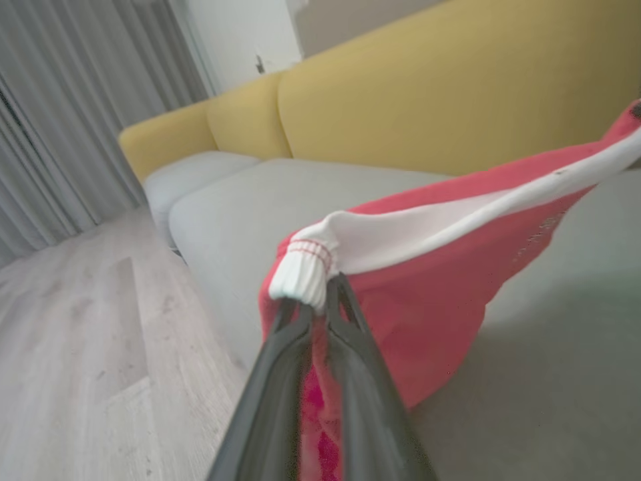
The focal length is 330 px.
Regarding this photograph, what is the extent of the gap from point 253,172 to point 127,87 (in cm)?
238.5

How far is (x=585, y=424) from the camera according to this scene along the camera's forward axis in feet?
0.654

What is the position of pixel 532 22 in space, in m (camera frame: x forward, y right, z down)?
(0.532, 0.346, -0.356)

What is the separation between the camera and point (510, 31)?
56.0cm

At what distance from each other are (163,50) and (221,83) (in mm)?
729

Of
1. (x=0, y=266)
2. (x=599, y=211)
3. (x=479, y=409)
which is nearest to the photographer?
(x=479, y=409)

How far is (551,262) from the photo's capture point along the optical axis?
0.357 metres

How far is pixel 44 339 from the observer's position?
1294 mm

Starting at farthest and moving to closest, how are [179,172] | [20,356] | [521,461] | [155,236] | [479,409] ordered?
1. [155,236]
2. [179,172]
3. [20,356]
4. [479,409]
5. [521,461]

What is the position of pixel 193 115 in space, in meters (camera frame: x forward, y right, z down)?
(2.323, -0.896, -0.882)

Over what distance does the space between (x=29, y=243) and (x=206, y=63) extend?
7.058 feet

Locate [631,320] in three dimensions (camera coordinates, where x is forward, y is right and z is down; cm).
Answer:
(25.5, 25.4, 6.5)

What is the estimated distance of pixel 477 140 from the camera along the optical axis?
685mm

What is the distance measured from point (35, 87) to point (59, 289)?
1.827 metres

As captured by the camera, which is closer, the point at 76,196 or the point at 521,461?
the point at 521,461

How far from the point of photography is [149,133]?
225.8cm

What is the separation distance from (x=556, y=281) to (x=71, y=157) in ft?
11.265

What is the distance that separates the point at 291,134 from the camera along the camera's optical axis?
55.42 inches

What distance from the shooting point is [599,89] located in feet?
1.780

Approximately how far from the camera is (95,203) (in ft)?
9.430

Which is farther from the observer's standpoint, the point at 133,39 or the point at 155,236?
the point at 133,39

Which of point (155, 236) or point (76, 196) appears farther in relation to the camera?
point (76, 196)

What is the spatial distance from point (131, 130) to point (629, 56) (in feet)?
8.423
